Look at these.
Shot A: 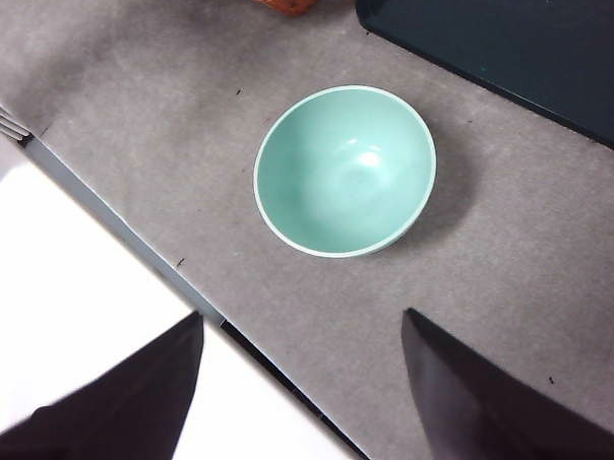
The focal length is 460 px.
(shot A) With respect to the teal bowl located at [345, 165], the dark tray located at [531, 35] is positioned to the right in the frame.
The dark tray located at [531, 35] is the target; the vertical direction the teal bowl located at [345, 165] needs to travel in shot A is up.
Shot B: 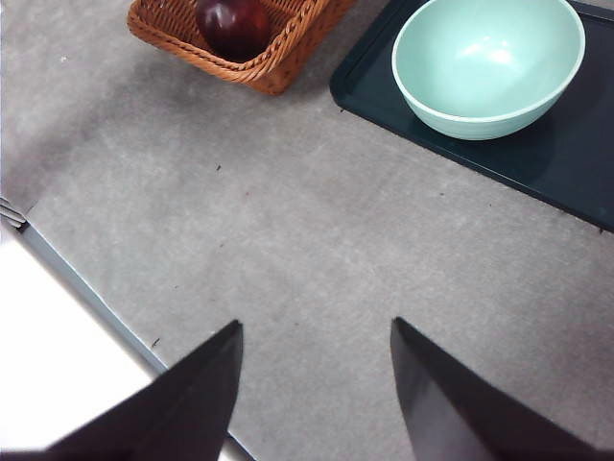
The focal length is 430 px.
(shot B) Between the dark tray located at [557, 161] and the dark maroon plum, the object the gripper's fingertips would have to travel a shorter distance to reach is the dark tray.
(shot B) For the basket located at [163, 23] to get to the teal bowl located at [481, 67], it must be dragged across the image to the right.
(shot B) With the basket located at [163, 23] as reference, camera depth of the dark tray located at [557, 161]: closer.
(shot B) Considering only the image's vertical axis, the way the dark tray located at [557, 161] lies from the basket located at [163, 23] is down.
